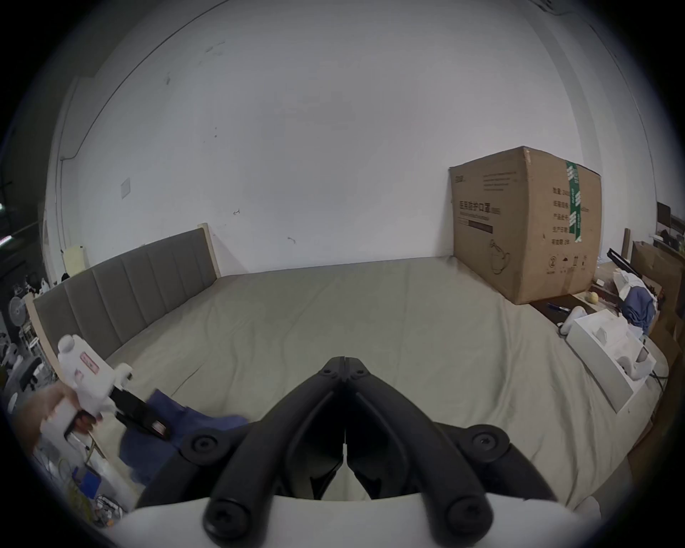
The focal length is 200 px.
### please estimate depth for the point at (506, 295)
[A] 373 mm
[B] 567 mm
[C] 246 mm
B

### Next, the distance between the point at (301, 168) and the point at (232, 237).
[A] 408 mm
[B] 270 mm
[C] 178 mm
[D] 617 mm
D

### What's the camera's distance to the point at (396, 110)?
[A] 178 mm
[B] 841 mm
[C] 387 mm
B

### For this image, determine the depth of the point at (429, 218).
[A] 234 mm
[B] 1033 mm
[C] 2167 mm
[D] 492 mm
B

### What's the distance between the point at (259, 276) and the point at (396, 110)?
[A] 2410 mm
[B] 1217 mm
B

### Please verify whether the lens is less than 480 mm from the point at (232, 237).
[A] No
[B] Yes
A

